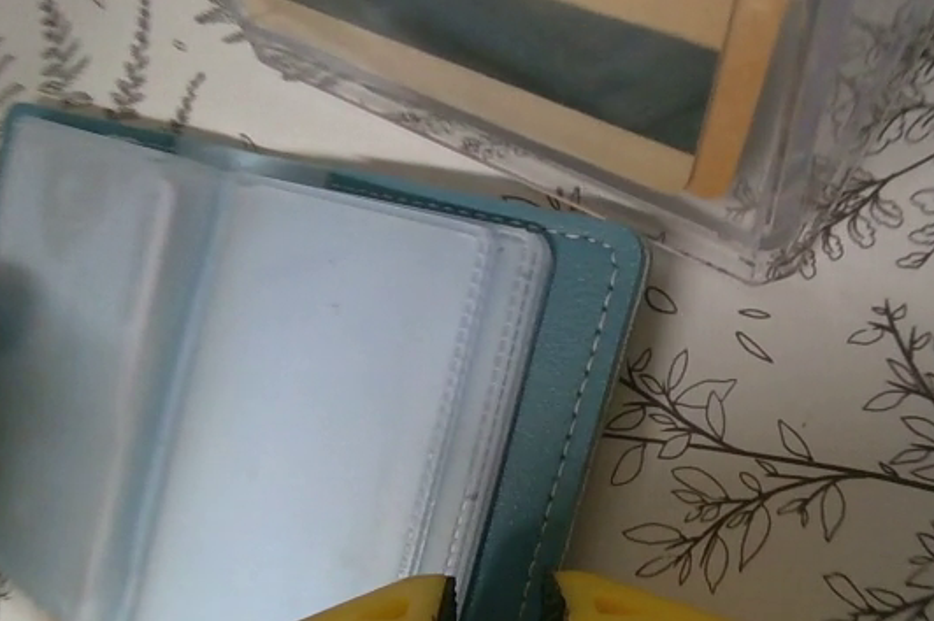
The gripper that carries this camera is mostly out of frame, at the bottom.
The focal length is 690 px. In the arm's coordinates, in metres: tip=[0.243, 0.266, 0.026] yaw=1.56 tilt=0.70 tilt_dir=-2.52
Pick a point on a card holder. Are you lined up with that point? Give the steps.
Card holder: pixel (276, 414)
Where the gripper would land if lowered straight down: (508, 599)
Error right in the picture ≈ -0.038 m
Error up in the picture ≈ 0.027 m
Picture right, in the arm's axes = (cos(yaw), sin(yaw)) = (cos(1.56), sin(1.56)) = (0.011, 1.000)
Picture up, in the arm's axes = (-sin(yaw), cos(yaw)) = (-1.000, 0.011)
Move = error right × picture right + error up × picture up = -0.038 × (0.011, 1.000) + 0.027 × (-1.000, 0.011) = (-0.027, -0.038) m
Goal = tip + move = (0.243, 0.266) + (-0.027, -0.038) = (0.216, 0.228) m
Length of the move = √((-0.027)² + (-0.038)²) = 0.047 m
Lined up (within 0.02 m)? 0.047 ≥ 0.02, so no
